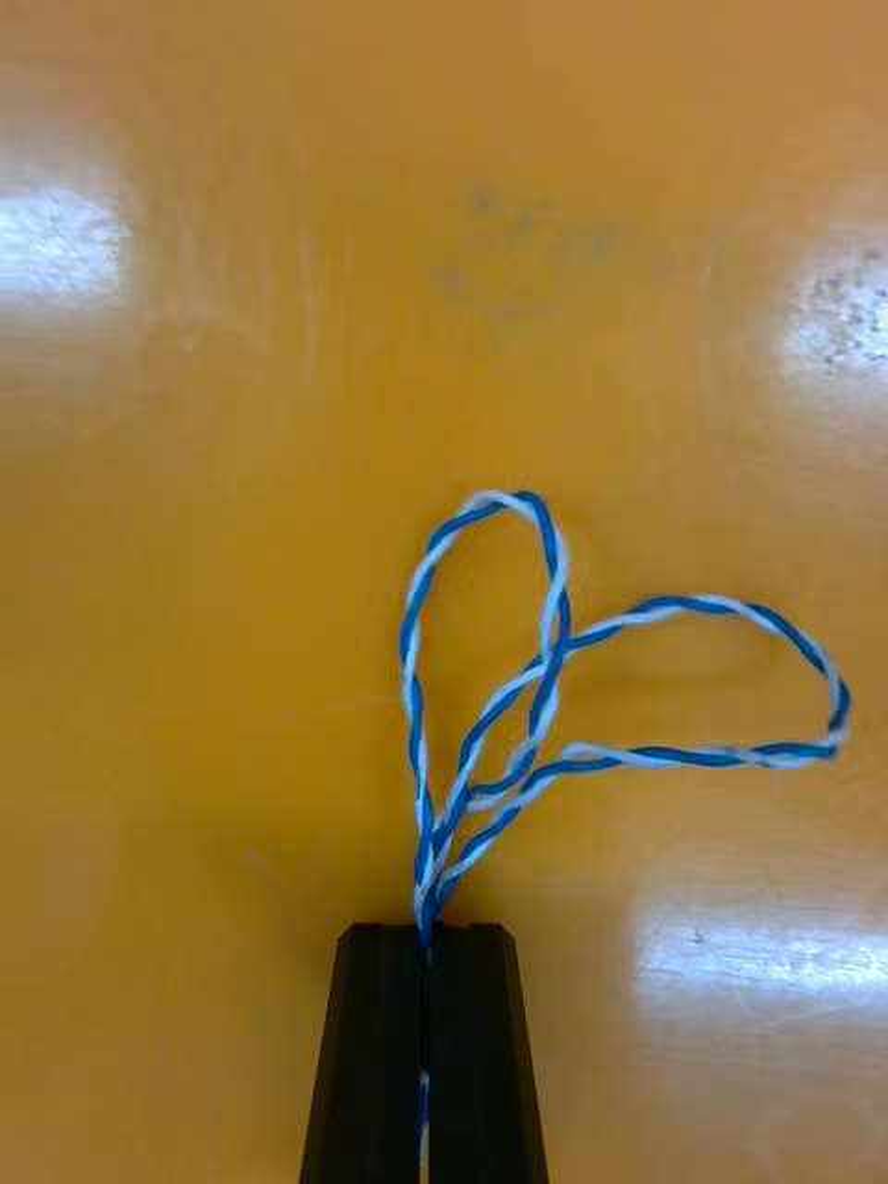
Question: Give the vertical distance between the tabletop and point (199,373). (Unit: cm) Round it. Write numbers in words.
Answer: zero centimetres

